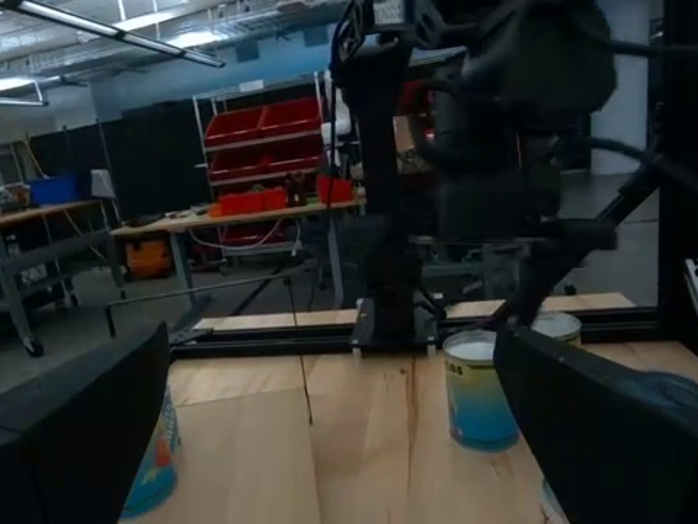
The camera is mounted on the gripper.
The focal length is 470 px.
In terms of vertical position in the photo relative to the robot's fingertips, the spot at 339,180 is further up.
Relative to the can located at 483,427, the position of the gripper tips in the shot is higher.
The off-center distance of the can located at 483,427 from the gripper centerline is 164 mm right.
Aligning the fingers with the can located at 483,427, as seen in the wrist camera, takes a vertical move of 243 mm down.
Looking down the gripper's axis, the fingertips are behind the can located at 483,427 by 274 mm.
